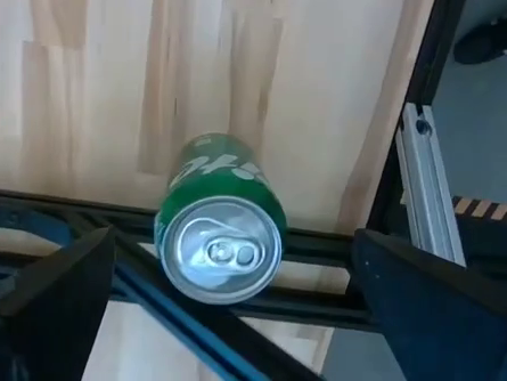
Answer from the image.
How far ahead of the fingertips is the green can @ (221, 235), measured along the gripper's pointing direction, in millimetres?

The green can @ (221, 235): 47 millimetres.

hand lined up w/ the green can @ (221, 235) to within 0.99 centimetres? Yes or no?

No

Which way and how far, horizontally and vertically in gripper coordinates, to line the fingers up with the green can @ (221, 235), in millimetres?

The gripper should go 2 millimetres left and 23 millimetres down.

